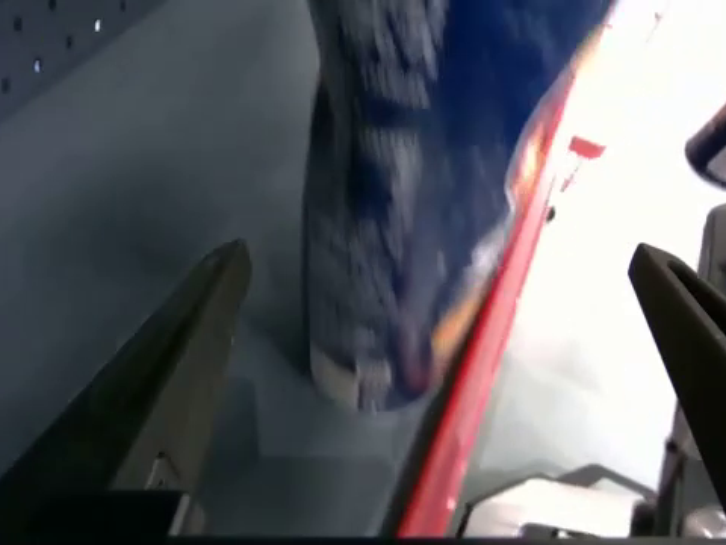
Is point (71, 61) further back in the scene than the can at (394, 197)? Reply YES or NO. YES.
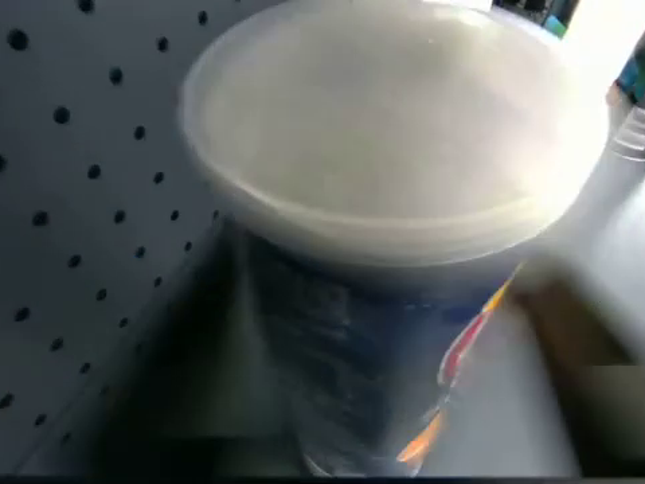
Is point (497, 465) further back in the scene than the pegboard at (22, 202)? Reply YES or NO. YES.
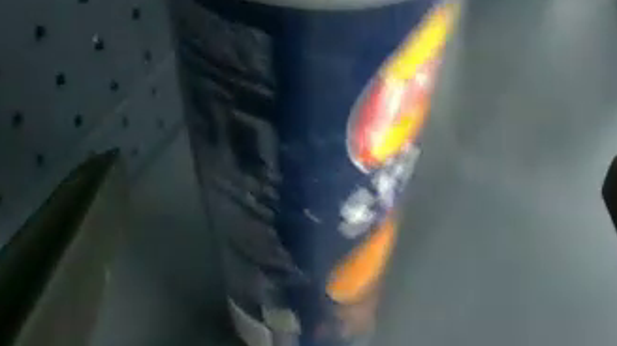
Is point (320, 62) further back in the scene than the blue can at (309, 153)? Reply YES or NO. NO.
